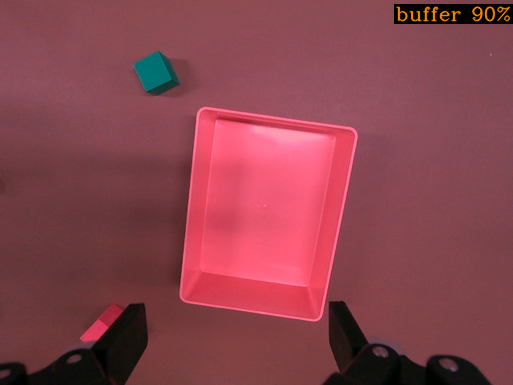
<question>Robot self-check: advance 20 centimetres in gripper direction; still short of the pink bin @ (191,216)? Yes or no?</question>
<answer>Yes.</answer>
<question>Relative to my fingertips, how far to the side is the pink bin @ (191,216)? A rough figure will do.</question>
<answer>10 centimetres to the left.</answer>
